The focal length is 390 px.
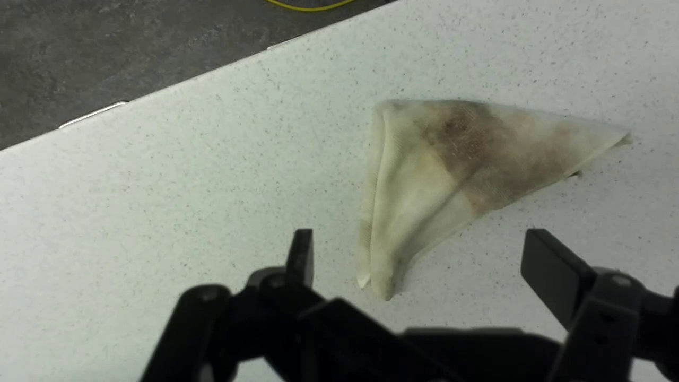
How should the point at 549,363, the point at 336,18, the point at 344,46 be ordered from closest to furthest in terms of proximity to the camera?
the point at 549,363
the point at 344,46
the point at 336,18

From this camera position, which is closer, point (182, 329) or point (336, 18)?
point (182, 329)

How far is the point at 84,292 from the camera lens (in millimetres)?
428

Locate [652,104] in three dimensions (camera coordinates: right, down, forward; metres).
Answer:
(0.268, -0.075, 0.335)

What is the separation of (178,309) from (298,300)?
0.104 ft

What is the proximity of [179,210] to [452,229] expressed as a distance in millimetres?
271

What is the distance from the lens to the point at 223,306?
0.341 feet

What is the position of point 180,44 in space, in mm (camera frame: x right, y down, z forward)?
(-508, -467, 1233)

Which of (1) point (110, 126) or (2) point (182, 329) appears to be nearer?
(2) point (182, 329)

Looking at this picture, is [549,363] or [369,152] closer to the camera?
[549,363]

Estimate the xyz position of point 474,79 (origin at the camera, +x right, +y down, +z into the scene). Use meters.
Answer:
(0.116, -0.097, 0.338)

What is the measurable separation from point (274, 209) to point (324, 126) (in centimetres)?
9.7

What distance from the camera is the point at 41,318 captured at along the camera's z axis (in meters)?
0.44

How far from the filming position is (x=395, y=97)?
347 millimetres

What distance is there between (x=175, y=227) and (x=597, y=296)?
378 millimetres

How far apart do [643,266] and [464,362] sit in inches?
15.83

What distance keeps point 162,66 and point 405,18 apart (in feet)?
3.78

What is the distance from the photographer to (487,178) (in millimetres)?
343

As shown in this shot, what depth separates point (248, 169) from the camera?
37.4 cm

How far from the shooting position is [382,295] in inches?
15.27

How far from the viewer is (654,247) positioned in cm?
37.6

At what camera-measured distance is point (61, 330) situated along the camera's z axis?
444mm

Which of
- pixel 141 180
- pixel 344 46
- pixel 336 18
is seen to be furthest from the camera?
pixel 336 18
